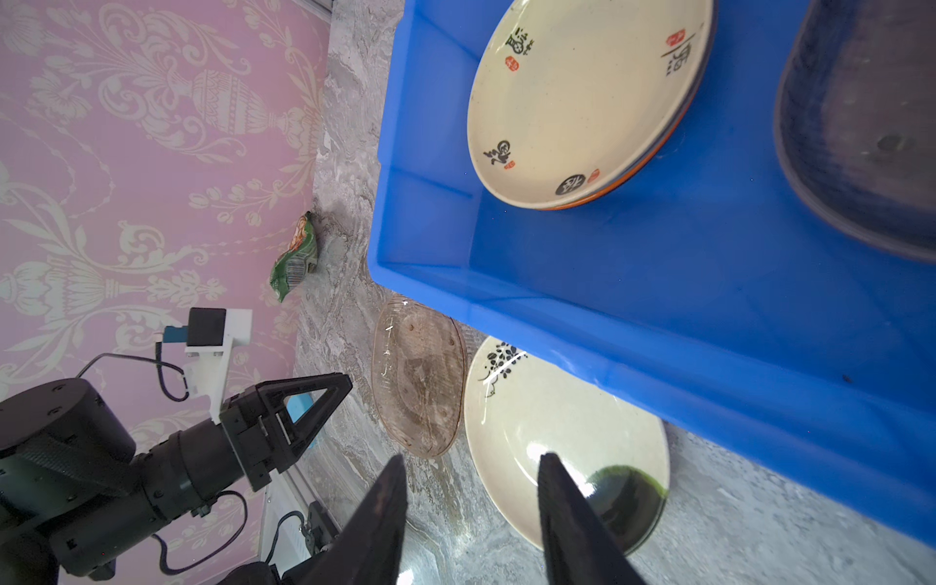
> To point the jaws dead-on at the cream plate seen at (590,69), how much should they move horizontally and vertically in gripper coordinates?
7.6cm right, then 10.7cm up
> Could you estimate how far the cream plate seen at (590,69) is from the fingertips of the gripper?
~21.7cm
